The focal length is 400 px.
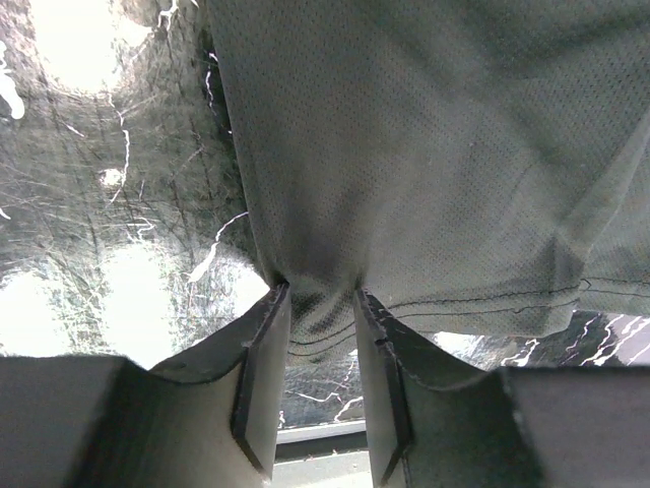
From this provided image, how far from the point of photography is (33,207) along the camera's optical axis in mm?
112

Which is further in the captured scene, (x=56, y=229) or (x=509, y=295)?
(x=509, y=295)

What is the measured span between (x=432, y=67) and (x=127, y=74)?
80 mm

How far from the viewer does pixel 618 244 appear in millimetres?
174

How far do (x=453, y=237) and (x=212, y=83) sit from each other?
0.10 m

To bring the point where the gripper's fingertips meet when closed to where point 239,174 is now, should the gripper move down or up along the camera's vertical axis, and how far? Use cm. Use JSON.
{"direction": "up", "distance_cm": 4.1}

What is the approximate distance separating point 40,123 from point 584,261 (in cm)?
20.1

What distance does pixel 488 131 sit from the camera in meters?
0.13

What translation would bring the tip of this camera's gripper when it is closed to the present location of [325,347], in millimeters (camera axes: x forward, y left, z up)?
(26, -1, -25)

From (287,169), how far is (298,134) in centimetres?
1.1

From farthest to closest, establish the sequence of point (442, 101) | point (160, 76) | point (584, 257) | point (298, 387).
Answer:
point (298, 387) → point (584, 257) → point (442, 101) → point (160, 76)

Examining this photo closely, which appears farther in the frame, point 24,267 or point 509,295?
point 509,295

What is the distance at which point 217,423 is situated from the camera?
0.208ft

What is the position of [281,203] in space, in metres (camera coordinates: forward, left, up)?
(0.127, 0.014, 0.014)

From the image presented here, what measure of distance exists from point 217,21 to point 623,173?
147 mm

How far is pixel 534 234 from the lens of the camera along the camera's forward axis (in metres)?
0.16

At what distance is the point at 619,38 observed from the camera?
111 millimetres

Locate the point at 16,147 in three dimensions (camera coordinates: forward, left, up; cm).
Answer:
(10.1, 8.0, 2.6)

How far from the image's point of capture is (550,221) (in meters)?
0.16

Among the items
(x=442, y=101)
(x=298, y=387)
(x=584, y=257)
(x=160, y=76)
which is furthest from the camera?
(x=298, y=387)

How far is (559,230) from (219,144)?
0.14 metres

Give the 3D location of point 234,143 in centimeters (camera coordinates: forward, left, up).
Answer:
(11.1, 2.6, 2.9)

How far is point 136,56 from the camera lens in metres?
0.09

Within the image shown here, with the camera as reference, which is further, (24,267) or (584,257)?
(584,257)

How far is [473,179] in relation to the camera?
5.36 inches

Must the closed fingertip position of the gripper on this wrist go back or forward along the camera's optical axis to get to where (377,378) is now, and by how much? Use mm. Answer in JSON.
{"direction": "back", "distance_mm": 47}

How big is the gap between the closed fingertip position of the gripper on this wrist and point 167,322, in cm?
6.0
